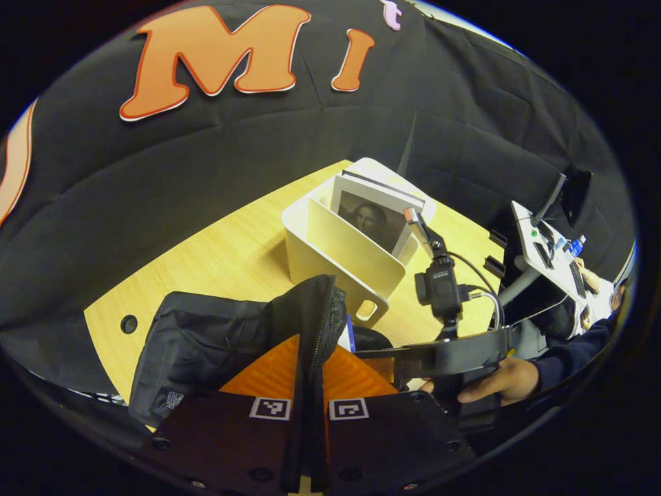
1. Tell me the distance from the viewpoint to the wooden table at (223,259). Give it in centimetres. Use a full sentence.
Measured from the camera, the wooden table at (223,259) is 51.5 centimetres away.
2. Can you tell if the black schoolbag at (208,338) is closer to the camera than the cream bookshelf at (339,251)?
Yes
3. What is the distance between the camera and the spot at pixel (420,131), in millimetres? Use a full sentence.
The camera sees the spot at pixel (420,131) at a depth of 993 millimetres.
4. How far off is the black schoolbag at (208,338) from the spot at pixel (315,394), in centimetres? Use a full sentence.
The straight-line distance between the spot at pixel (315,394) and the black schoolbag at (208,338) is 31.4 centimetres.
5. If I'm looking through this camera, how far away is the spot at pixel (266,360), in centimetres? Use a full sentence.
In camera coordinates, the spot at pixel (266,360) has a depth of 9.9 centimetres.
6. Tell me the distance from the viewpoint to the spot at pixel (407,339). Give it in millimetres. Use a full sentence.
The spot at pixel (407,339) has a depth from the camera of 428 millimetres.
